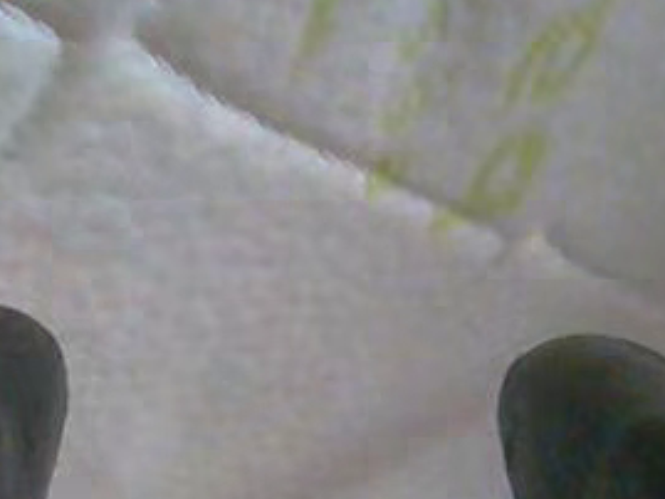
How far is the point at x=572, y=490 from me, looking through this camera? 0.088 m
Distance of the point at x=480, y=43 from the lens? 0.143 m
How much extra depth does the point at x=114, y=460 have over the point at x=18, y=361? 0.094 m
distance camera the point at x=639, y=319 0.267 m
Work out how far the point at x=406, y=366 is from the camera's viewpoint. 0.217 m
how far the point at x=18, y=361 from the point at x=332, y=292 0.087 m
